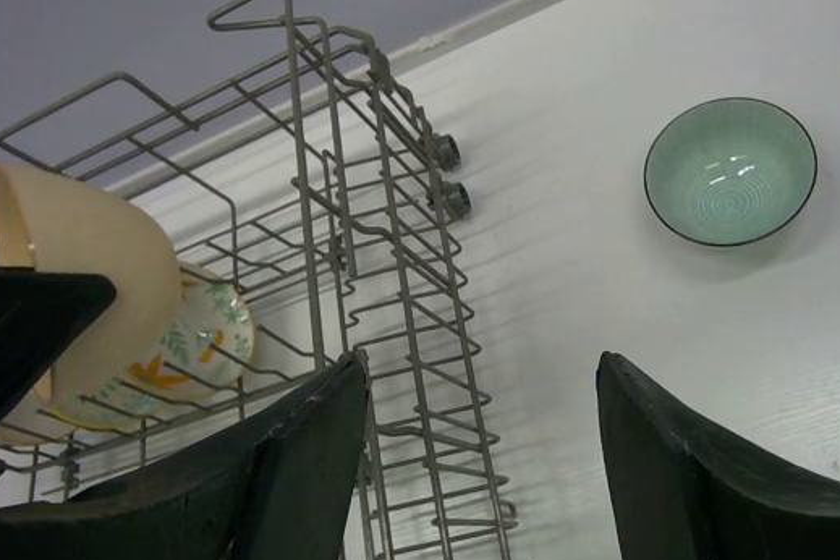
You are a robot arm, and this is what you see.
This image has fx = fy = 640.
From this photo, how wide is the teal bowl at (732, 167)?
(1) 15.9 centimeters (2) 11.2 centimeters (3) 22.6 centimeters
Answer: (2) 11.2 centimeters
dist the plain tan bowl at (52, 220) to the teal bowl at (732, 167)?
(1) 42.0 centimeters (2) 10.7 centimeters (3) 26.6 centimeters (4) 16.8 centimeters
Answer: (1) 42.0 centimeters
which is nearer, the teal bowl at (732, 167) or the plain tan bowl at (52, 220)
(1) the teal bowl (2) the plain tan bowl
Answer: (2) the plain tan bowl
